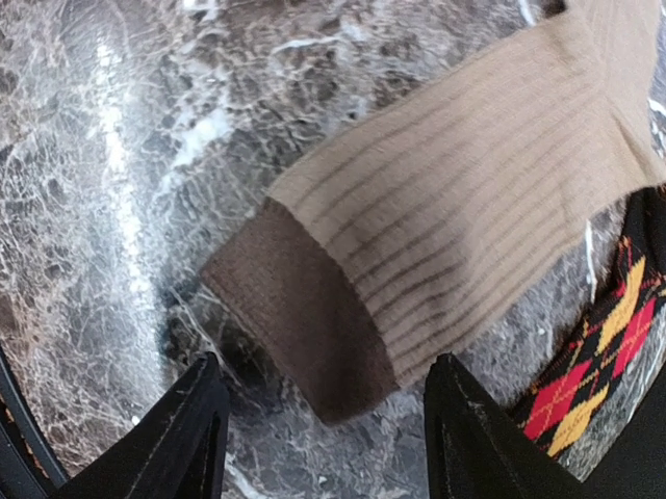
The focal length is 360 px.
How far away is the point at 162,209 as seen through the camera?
9.3 centimetres

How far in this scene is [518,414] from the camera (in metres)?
0.130

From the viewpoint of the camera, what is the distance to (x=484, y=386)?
12.6 centimetres

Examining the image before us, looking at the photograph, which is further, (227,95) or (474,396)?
(227,95)

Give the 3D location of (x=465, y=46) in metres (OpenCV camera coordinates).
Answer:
(0.053, -0.075, 0.110)

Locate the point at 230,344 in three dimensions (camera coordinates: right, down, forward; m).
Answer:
(-0.028, 0.028, 0.100)

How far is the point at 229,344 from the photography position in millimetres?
100

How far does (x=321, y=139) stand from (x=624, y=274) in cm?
16.7

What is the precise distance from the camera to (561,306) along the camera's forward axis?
0.438ft

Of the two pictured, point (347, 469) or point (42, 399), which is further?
point (347, 469)

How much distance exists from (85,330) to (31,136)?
0.207ft

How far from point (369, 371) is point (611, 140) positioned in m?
0.160

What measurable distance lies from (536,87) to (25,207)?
19.1 centimetres

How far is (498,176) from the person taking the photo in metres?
0.115

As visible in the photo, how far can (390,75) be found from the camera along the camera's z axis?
0.106 metres

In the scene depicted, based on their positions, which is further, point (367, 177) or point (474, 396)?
point (367, 177)

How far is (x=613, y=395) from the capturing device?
15.5cm

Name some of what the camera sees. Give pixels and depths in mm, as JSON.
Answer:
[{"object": "tan sock", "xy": [458, 229], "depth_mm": 112}]
